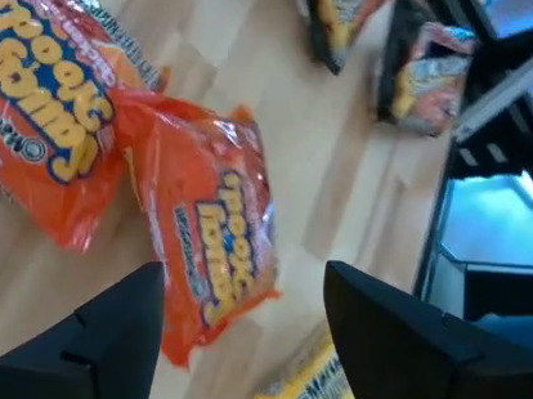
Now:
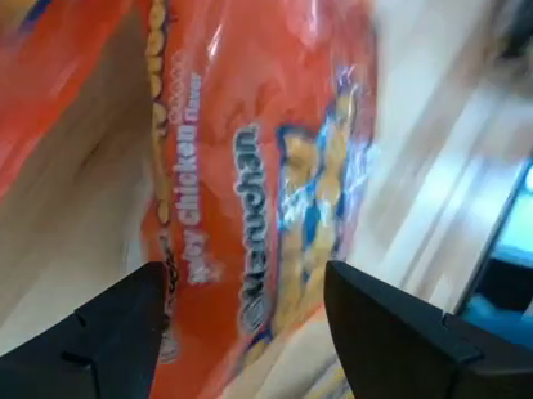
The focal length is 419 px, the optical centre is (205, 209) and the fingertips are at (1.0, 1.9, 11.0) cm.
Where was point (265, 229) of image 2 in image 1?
[194, 251]
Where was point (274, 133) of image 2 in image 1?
[191, 204]
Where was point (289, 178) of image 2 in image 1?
[205, 224]
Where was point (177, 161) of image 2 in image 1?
[150, 226]
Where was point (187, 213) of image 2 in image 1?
[157, 248]
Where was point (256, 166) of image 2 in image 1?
[186, 222]
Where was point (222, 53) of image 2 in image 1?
[158, 175]
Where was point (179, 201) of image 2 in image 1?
[153, 243]
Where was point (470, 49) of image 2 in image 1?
[355, 116]
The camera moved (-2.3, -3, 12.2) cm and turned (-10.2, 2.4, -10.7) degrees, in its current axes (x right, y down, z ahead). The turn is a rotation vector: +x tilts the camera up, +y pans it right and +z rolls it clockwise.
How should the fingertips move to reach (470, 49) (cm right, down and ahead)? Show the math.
In image 1: (355, 116)
Lens distortion: small
Without the rotation = (355, 116) rotated by (10.2, -2.4, 10.7) degrees = (365, 66)
Parallax in x = 365 - 470 = -105 px
Pixels from centre = 365 - 205 = 160 px
Depth = (focal length * move right - pixels from centre * move ahead) / parallax = (419 * (-2.3) - 160 * 12.2) / (-105) = (-963.7 - 1952) / (-105) = -2915.7 / (-105) = 27.8 cm
Right of the camera ~ 17.9 cm
Down from the camera ~ -10.7 cm
From the fingertips = (right, down, depth) - fingertips = (17.9, -10.7, 27.8) - (1.0, 1.9, 11.0) = (16.9, -12.6, 16.8) cm
Between the fingers? no
